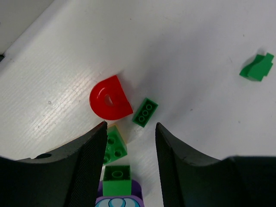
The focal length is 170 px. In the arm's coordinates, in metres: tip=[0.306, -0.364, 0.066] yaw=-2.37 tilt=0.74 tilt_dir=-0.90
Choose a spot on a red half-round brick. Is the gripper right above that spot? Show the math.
Red half-round brick: at (110, 98)
Going straight down, the gripper lands at: (129, 114)
Offset right in the image ≈ -0.021 m
Offset up in the image ≈ 0.018 m
Image right, in the arm's axes = (cos(yaw), sin(yaw)) = (cos(-2.37), sin(-2.37)) = (-0.717, -0.697)
Image up, in the arm's axes = (-sin(yaw), cos(yaw)) = (0.697, -0.717)
Move = offset right × image right + offset up × image up = -0.021 × (-0.717, -0.697) + 0.018 × (0.697, -0.717) = (0.028, 0.002) m
Goal = tip + move = (0.306, -0.364) + (0.028, 0.002) = (0.334, -0.362) m
Distance to move = √(0.028² + 0.002²) = 0.028 m
Lined up (within 0.02 m)? 0.028 ≥ 0.02, so no
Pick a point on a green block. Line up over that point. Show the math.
Green block: at (116, 179)
Going straight down, the gripper lands at: (129, 114)
Offset right in the image ≈ -0.015 m
Offset up in the image ≈ -0.072 m
Image right, in the arm's axes = (cos(yaw), sin(yaw)) = (cos(-2.37), sin(-2.37)) = (-0.717, -0.697)
Image up, in the arm's axes = (-sin(yaw), cos(yaw)) = (0.697, -0.717)
Move = offset right × image right + offset up × image up = -0.015 × (-0.717, -0.697) + (-0.072) × (0.697, -0.717) = (-0.039, 0.062) m
Goal = tip + move = (0.306, -0.364) + (-0.039, 0.062) = (0.267, -0.302) m
Distance to move = √((-0.039)² + 0.062²) = 0.073 m
Lined up before moving (within 0.02 m)? 0.073 ≥ 0.02, so no
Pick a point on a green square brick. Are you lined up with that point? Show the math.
Green square brick: at (114, 146)
Going straight down, the gripper lands at: (129, 114)
Offset right in the image ≈ -0.016 m
Offset up in the image ≈ -0.032 m
Image right, in the arm's axes = (cos(yaw), sin(yaw)) = (cos(-2.37), sin(-2.37)) = (-0.717, -0.697)
Image up, in the arm's axes = (-sin(yaw), cos(yaw)) = (0.697, -0.717)
Move = offset right × image right + offset up × image up = -0.016 × (-0.717, -0.697) + (-0.032) × (0.697, -0.717) = (-0.011, 0.034) m
Goal = tip + move = (0.306, -0.364) + (-0.011, 0.034) = (0.295, -0.330) m
Distance to move = √((-0.011)² + 0.034²) = 0.036 m
Lined up (within 0.02 m)? 0.036 ≥ 0.02, so no
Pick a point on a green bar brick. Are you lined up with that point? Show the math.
Green bar brick: at (145, 112)
Going straight down, the gripper lands at: (129, 114)
Offset right in the image ≈ 0.019 m
Offset up in the image ≈ 0.001 m
Image right, in the arm's axes = (cos(yaw), sin(yaw)) = (cos(-2.37), sin(-2.37)) = (-0.717, -0.697)
Image up, in the arm's axes = (-sin(yaw), cos(yaw)) = (0.697, -0.717)
Move = offset right × image right + offset up × image up = 0.019 × (-0.717, -0.697) + 0.001 × (0.697, -0.717) = (-0.013, -0.014) m
Goal = tip + move = (0.306, -0.364) + (-0.013, -0.014) = (0.293, -0.378) m
Distance to move = √((-0.013)² + (-0.014)²) = 0.019 m
Lined up (within 0.02 m)? 0.019 < 0.02, so yes
